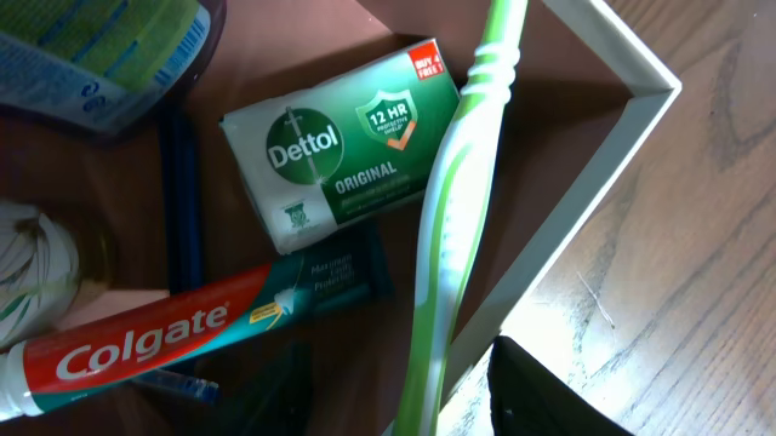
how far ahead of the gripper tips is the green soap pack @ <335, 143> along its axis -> Roughly 6.9 cm.
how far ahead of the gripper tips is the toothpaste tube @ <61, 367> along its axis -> Roughly 0.9 cm.
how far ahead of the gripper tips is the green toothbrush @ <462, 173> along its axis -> Roughly 1.2 cm.
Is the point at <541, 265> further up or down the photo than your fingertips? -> Up.
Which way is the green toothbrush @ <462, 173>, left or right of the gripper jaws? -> Right.
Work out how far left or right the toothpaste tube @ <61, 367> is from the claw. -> 9.3 cm left.
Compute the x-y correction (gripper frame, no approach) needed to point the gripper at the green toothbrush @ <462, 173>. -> 1.6 cm right and 4.3 cm up.
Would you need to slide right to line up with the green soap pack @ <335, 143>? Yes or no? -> No.
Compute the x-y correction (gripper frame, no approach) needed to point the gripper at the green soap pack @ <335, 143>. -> 2.0 cm left and 3.4 cm up.
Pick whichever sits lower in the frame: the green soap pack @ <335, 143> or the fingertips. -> The fingertips.
